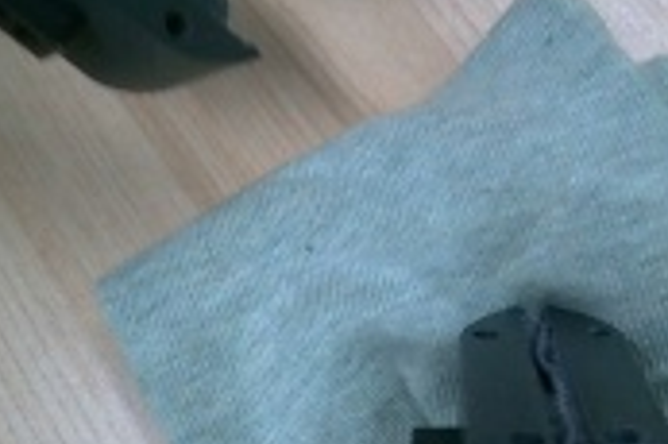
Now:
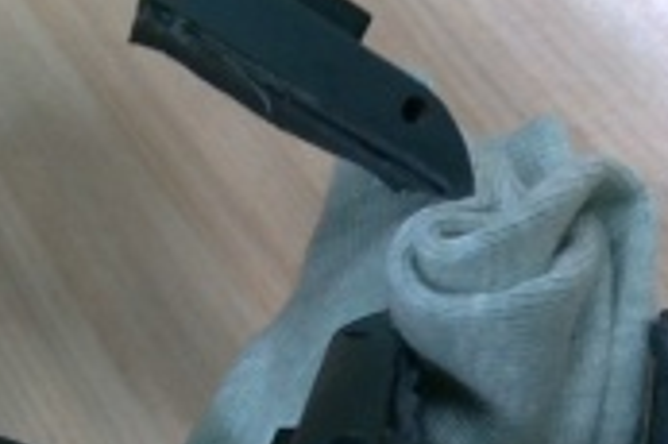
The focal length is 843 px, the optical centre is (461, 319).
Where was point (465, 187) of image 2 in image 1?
moved
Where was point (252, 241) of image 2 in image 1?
[200, 140]
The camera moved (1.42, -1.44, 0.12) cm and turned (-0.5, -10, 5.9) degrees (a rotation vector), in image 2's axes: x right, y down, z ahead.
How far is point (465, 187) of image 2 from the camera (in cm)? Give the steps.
Match in image 1: it moved, so can't triangulate
Depth by eye ~ 8.9 cm
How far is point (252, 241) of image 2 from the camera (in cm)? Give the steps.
Match in image 1: (200, 140)
Lens distortion: small
Without the rotation = (200, 140) rotated by (0.5, 10, -5.9) degrees = (337, 159)
Shift in x = 337 - 252 = 85 px
Pixels from centre = 337 - 461 = -124 px
Depth = (focal length * move right - pixels from centre * move ahead) / shift = (843 * 1.42 - (-124) * 0.12) / 85 = (1197.06 - (-14.88)) / 85 = 1211.94 / 85 = 14.3 cm
